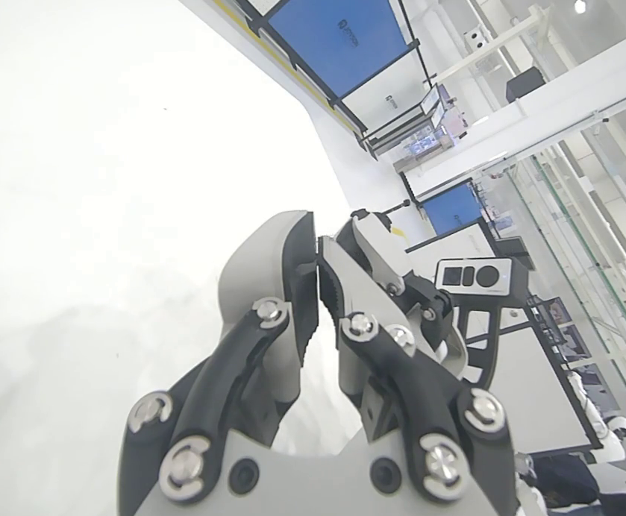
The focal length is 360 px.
Out of the point at (280,118) and the point at (49,155), which one is the farther away? -> The point at (280,118)
Out of the point at (144,33) and the point at (10,13), which one is the farther away? -> The point at (144,33)
Out of the point at (324,404) and the point at (603,322), which one is the farther away? -> The point at (603,322)
So how far away from us is the point at (61,464) in this picture? -> 6.5 inches
